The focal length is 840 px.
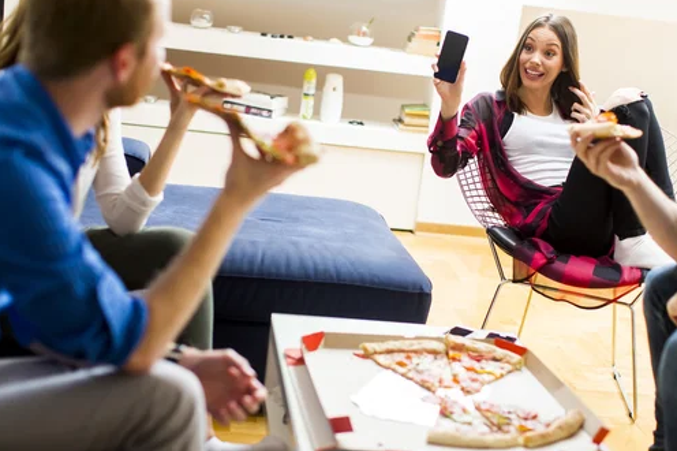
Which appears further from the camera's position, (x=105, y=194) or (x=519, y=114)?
(x=519, y=114)

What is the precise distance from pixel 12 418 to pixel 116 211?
27.6 inches

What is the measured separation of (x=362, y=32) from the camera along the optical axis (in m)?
4.24

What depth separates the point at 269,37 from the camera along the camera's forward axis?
4.14 metres

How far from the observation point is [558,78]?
276 cm

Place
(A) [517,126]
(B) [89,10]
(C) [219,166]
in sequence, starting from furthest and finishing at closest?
(C) [219,166] > (A) [517,126] > (B) [89,10]

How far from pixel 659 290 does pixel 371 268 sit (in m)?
0.71

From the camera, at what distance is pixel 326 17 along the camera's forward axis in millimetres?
4541

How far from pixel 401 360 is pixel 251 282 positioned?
54 cm

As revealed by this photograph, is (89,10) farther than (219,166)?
No

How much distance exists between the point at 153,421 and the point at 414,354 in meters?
0.73

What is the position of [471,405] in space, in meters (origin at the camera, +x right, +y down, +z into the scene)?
(0.24, 0.33, 1.52)

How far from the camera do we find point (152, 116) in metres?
4.11

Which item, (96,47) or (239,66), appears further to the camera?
(239,66)

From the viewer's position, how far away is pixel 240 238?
2.21 m

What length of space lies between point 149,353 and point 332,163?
10.6 feet

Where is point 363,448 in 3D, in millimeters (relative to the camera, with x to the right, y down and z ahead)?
(40, 350, 1322)

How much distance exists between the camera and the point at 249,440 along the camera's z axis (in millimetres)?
2005

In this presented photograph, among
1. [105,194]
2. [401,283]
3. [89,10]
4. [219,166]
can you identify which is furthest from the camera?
[219,166]

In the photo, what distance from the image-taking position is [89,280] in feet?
3.25

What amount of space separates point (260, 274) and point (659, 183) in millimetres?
1141

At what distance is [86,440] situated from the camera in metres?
1.07

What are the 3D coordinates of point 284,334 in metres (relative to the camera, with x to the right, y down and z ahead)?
(-0.11, 0.22, 1.73)
